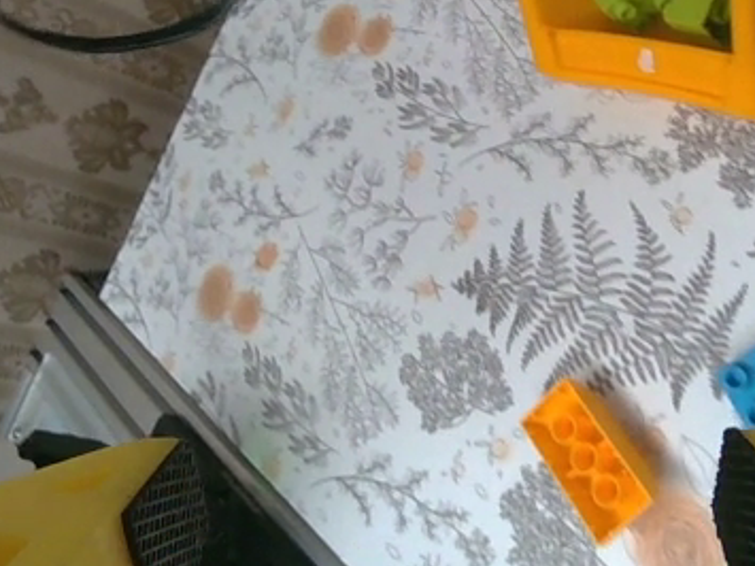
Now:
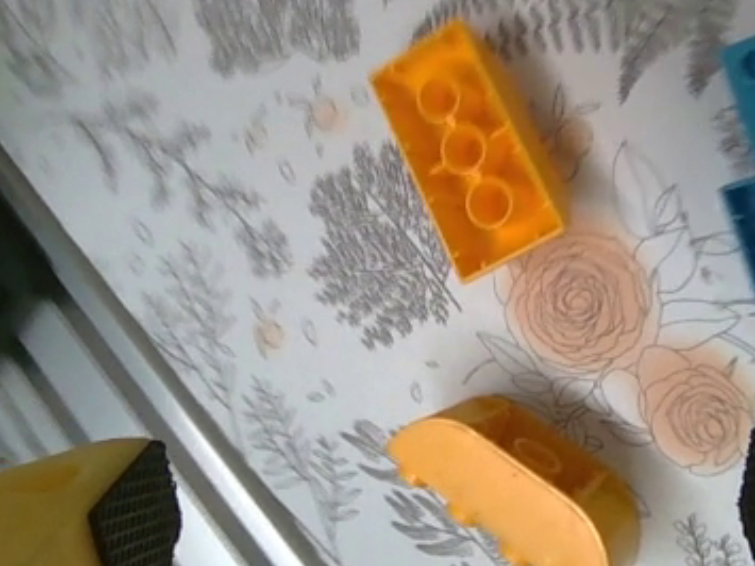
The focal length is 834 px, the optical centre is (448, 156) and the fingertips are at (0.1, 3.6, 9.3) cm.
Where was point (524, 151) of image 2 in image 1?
[619, 452]
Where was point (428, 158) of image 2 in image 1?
[564, 467]
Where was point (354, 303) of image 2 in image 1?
out of view
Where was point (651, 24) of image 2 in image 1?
[683, 358]
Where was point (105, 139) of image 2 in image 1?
[359, 489]
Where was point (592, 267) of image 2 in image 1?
[684, 524]
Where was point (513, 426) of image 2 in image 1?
out of view
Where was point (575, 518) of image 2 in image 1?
out of view
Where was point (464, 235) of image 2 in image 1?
[595, 514]
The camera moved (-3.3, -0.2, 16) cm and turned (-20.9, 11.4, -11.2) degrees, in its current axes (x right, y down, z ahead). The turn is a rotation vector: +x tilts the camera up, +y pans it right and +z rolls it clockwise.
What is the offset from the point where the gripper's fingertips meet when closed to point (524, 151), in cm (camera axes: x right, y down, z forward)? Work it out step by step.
Match in image 1: (619, 452)
Lens distortion: small
Without the rotation = (619, 452) rotated by (20.9, -11.4, 11.2) degrees = (418, 145)
Shift in x = 418 - 524 = -106 px
Pixels from centre = 418 - 448 = -30 px
Depth = (focal length * move right - pixels from centre * move ahead) / shift = (834 * (-3.3) - (-30) * 16) / (-106) = (-2752.2 - (-480)) / (-106) = -2272.2 / (-106) = 21.4 cm
Right of the camera = (x - centre x) * depth / focal length = (524 - 448) * 21.4 / 834 = 2.0 cm
Down from the camera = (y - centre y) * depth / focal length = (151 - 156) * 21.4 / 834 = -0.1 cm
From the fingertips = (right, down, depth) - fingertips = (2.0, -0.1, 21.4) - (0.1, 3.6, 9.3) = (1.9, -3.7, 12.1) cm
Between the fingers? no
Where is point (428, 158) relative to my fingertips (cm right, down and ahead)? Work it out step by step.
Match in image 1: (564, 467)
Lens distortion: small
Without the rotation = (564, 467) rotated by (20.9, -11.4, 11.2) degrees = (365, 149)
Shift in x = 365 - 428 = -63 px
Pixels from centre = 365 - 448 = -83 px
Depth = (focal length * move right - pixels from centre * move ahead) / shift = (834 * (-3.3) - (-83) * 16) / (-63) = (-2752.2 - (-1328)) / (-63) = -1424.2 / (-63) = 22.6 cm
Right of the camera = (x - centre x) * depth / focal length = (428 - 448) * 22.6 / 834 = -0.5 cm
Down from the camera = (y - centre y) * depth / focal length = (158 - 156) * 22.6 / 834 = 0.1 cm
From the fingertips = (right, down, depth) - fingertips = (-0.5, 0.1, 22.6) - (0.1, 3.6, 9.3) = (-0.6, -3.5, 13.3) cm
Between the fingers? no
